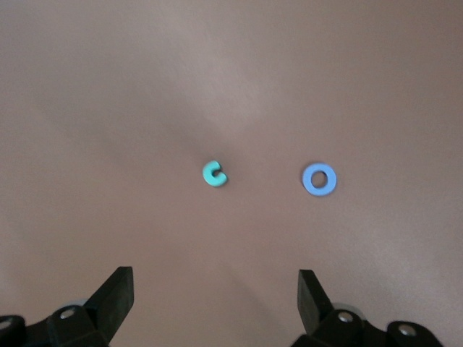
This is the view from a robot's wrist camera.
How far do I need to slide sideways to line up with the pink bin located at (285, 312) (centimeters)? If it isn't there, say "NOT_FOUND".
NOT_FOUND
